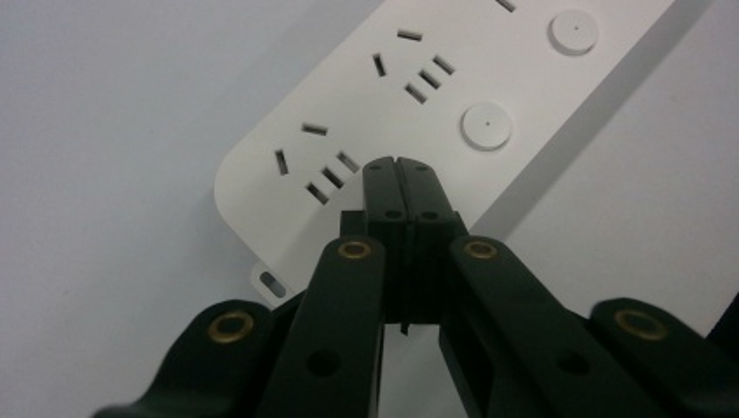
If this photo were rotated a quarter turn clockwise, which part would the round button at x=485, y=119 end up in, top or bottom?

Bottom

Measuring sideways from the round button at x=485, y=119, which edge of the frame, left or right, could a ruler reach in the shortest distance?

Right

